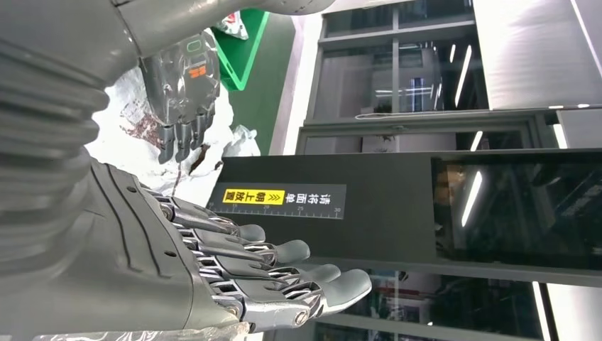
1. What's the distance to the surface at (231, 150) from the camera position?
24.1 in
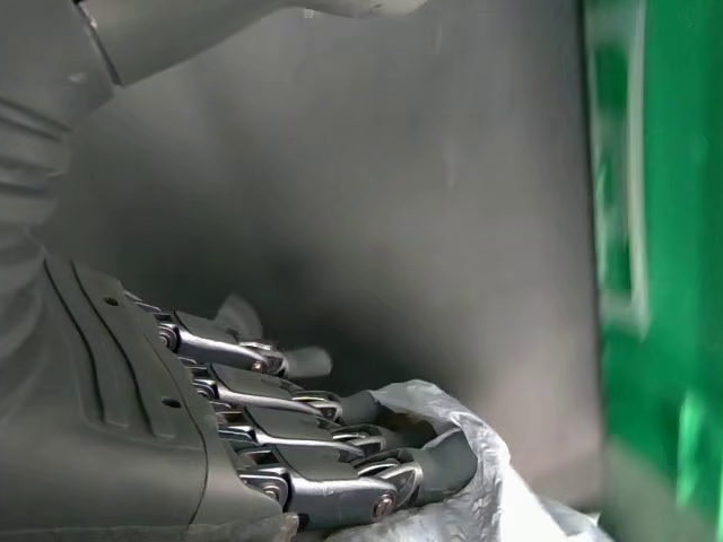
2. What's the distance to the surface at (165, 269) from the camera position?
8.5 in
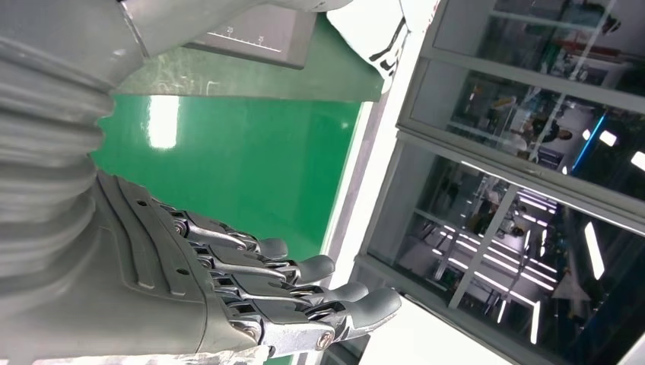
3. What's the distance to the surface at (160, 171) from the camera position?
17.5 in
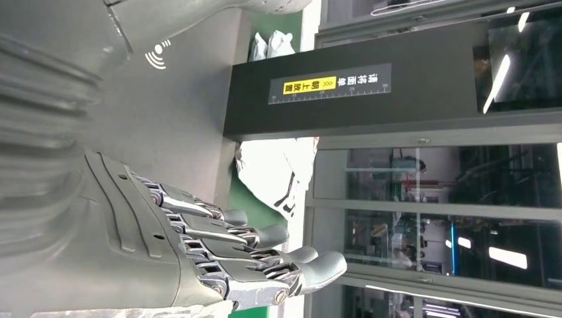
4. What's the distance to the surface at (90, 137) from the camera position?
12.2 in
